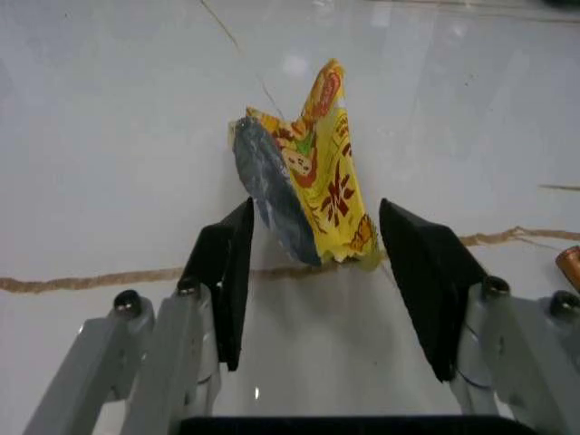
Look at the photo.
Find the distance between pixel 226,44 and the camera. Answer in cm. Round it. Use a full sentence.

From where the picture was taken, pixel 226,44 is about 25 cm away.

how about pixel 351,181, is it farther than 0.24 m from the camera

No

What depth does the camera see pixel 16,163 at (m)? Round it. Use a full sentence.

Pixel 16,163 lies at roughly 0.17 m from the camera.

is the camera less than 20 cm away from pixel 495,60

No

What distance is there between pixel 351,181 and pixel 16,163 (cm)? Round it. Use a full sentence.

The Euclidean distance from pixel 351,181 to pixel 16,163 measures 19 cm.

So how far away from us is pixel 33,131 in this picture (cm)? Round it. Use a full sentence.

Pixel 33,131 appears at a camera distance of 19 cm.

